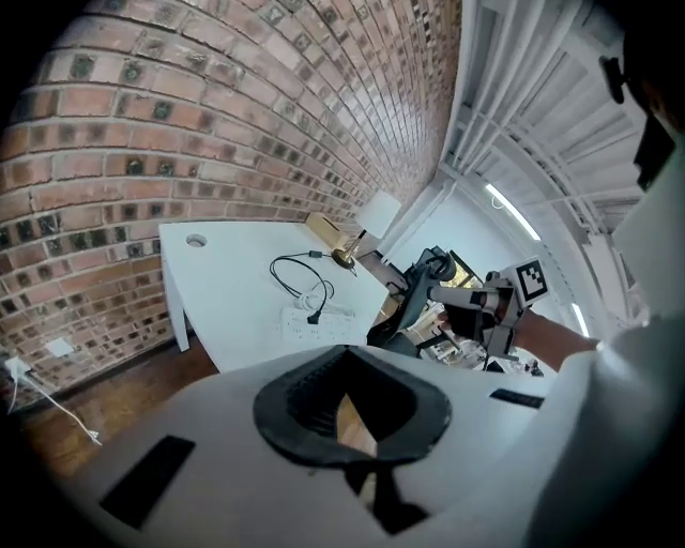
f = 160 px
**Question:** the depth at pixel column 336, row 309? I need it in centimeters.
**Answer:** approx. 48 centimeters

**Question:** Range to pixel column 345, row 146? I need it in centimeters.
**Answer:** approx. 65 centimeters

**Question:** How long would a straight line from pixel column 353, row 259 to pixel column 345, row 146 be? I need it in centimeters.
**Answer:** approx. 58 centimeters

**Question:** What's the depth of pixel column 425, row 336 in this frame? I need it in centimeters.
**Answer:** approx. 243 centimeters

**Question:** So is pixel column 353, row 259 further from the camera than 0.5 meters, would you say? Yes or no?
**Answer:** yes

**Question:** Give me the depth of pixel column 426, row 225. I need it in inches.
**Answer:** approx. 133 inches

